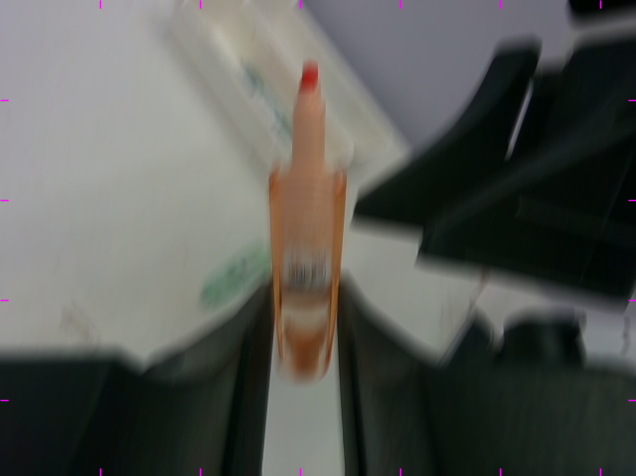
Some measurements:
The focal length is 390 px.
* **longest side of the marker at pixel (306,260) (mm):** 110
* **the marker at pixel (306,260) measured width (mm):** 25
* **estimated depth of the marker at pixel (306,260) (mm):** 132
